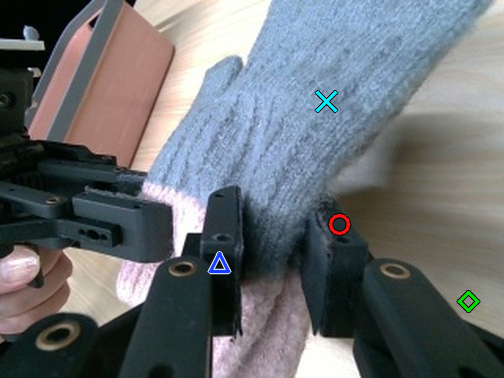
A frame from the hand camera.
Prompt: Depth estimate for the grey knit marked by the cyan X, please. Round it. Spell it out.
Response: Nine centimetres.

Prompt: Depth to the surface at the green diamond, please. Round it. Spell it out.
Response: Thirteen centimetres.

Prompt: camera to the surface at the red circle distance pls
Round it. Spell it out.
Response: Eight centimetres.

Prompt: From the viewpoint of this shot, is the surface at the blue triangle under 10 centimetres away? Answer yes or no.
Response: Yes.

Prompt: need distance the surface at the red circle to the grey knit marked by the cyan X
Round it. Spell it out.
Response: Three centimetres.

